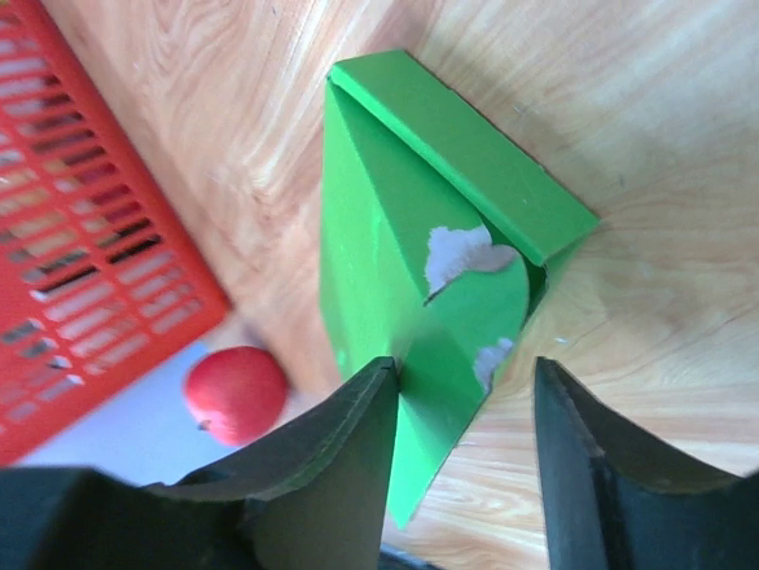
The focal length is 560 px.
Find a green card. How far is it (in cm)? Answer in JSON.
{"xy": [452, 226], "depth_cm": 13.2}
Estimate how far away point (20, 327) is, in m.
0.364
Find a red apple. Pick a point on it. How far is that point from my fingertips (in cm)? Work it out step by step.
Where the fingertips would meet: at (442, 375), depth: about 14.9 cm
Red apple: at (235, 385), depth: about 41.9 cm
Ahead = object depth - fingertip depth = 41.9 - 14.9 = 27.0 cm
Right of the fingertips: about -16.8 cm
Down from the fingertips: about 4.1 cm
Total distance = sqrt(ahead^2 + right^2 + down^2) = sqrt(27.0^2 + (-16.8)^2 + 4.1^2) = 32.1 cm
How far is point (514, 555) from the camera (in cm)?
29.8
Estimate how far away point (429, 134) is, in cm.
14.0
